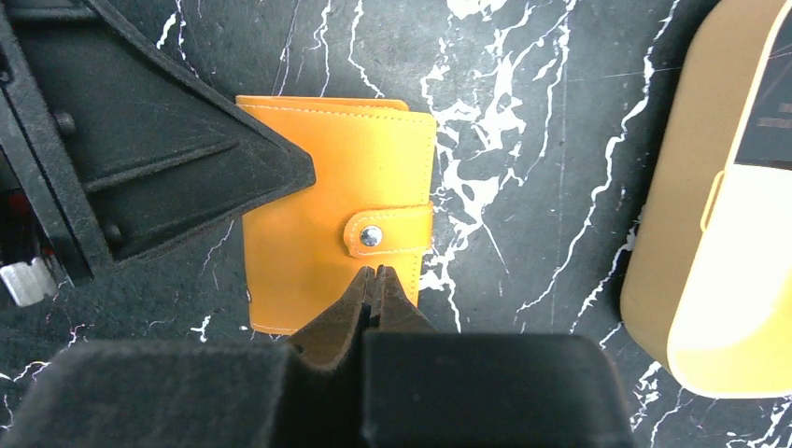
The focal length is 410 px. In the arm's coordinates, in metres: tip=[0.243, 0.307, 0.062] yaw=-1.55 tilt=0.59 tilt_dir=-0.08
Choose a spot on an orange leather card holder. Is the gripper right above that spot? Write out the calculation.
Orange leather card holder: pixel (350, 224)
Where the gripper would land: (373, 252)
Gap right in the image ≈ -0.010 m
Gap up in the image ≈ 0.013 m
Image right, in the arm's axes = (cos(yaw), sin(yaw)) = (cos(-1.55), sin(-1.55)) = (0.021, -1.000)
Image up, in the arm's axes = (-sin(yaw), cos(yaw)) = (1.000, 0.021)
Move = gap right * image right + gap up * image up = -0.010 * (0.021, -1.000) + 0.013 * (1.000, 0.021) = (0.013, 0.010) m
New position = tip + move = (0.243, 0.307) + (0.013, 0.010) = (0.256, 0.317) m
Length of the move = sqrt(0.013^2 + 0.010^2) = 0.016 m
Lined up (within 0.02 m)? 0.016 < 0.02, so yes
